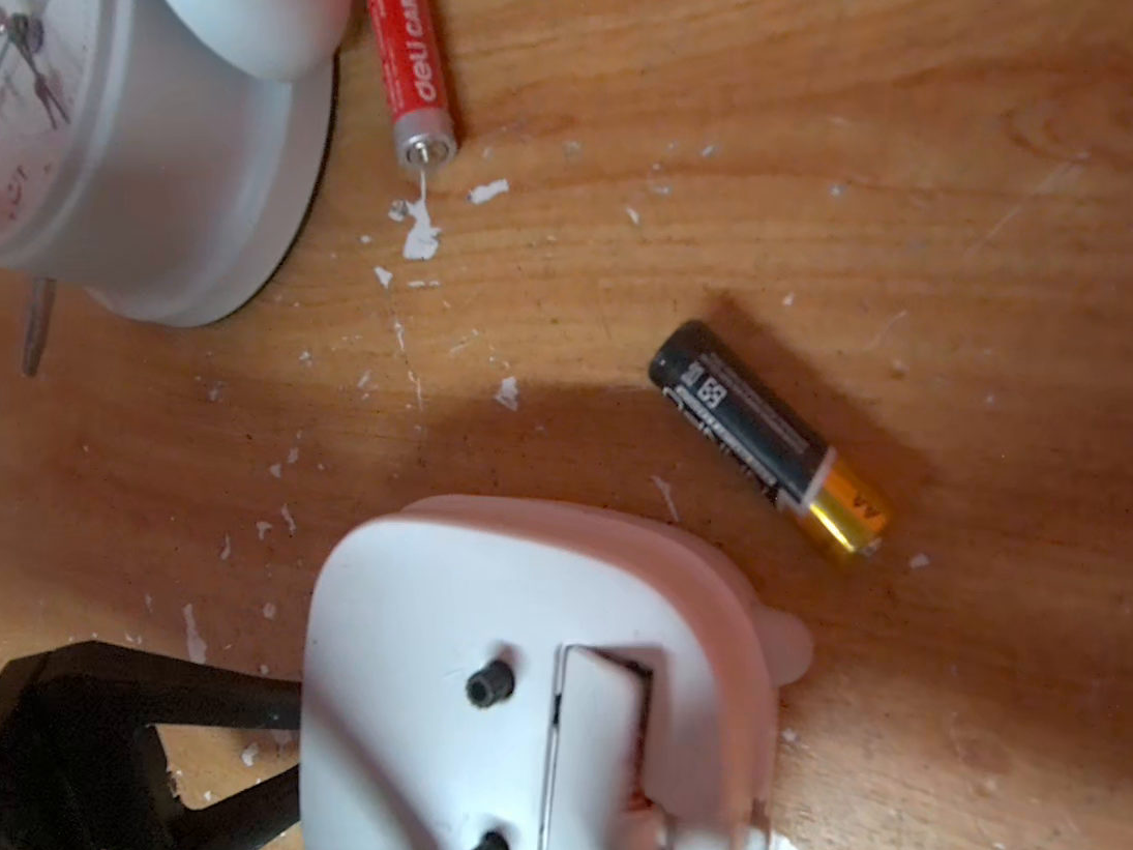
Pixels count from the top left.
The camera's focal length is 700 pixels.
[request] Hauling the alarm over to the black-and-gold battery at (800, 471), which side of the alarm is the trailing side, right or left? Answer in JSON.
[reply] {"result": "left"}
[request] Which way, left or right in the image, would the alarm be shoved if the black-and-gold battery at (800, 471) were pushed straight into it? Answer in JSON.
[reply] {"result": "left"}
